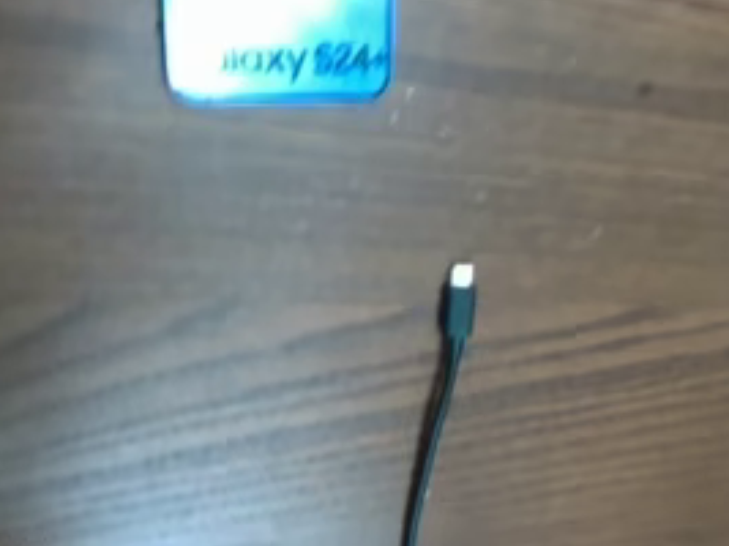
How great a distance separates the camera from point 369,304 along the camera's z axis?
335 mm

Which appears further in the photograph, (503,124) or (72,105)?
(503,124)

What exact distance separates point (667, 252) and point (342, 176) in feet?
0.475

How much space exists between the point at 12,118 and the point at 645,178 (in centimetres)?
23.4

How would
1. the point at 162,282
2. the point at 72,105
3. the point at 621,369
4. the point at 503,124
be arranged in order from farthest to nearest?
the point at 621,369 → the point at 503,124 → the point at 162,282 → the point at 72,105

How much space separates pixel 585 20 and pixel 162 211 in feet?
0.555

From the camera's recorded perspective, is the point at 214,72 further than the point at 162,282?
No

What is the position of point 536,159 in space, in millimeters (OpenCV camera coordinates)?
(66, -43, 340)

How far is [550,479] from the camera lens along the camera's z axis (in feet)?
1.244

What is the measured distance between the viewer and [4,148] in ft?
0.939

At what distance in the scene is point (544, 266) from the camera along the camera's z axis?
352 millimetres

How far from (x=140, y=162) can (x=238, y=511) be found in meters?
0.138

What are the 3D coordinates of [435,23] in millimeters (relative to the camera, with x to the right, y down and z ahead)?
(25, -87, 315)

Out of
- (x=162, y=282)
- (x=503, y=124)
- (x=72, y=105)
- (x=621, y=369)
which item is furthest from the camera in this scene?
(x=621, y=369)

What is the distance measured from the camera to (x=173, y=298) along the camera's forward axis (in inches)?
12.34

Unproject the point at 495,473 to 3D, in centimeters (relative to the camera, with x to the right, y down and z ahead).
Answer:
(5.6, 8.5, 37.0)

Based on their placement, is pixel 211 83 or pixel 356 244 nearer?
pixel 211 83

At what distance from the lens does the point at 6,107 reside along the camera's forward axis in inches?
11.16

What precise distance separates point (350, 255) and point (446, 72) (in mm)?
74

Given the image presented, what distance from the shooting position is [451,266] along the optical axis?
34.0 cm

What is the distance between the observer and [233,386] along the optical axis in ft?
1.074

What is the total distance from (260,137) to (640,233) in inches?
6.30

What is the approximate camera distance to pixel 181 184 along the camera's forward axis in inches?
11.99
